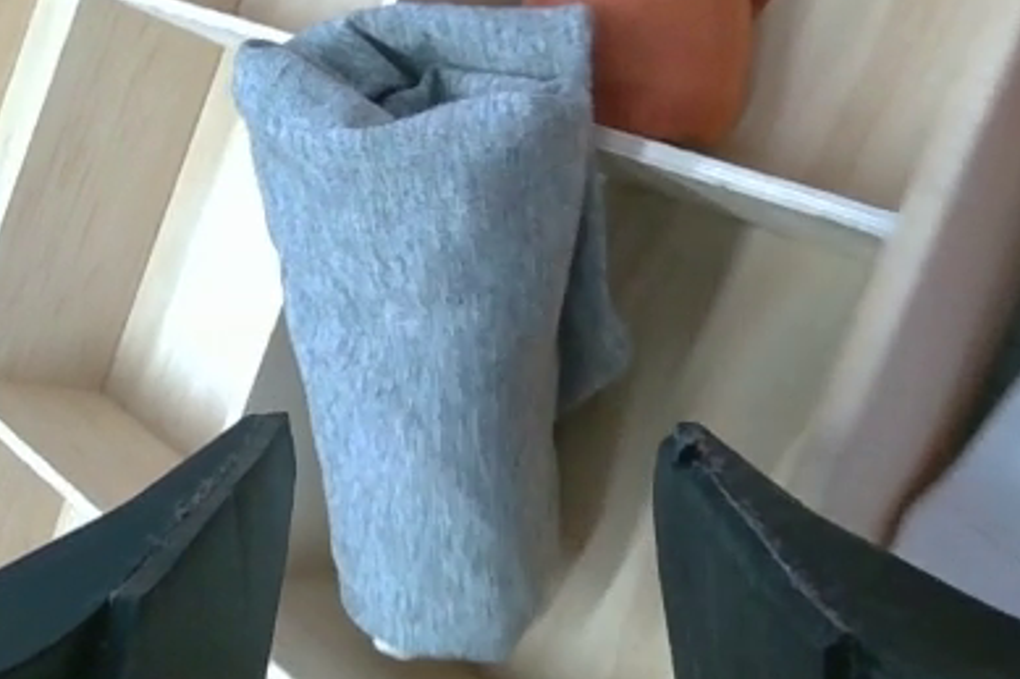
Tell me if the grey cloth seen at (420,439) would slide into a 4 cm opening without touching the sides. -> no
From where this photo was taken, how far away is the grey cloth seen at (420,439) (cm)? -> 17.8 cm
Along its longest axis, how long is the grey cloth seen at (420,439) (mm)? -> 110 mm
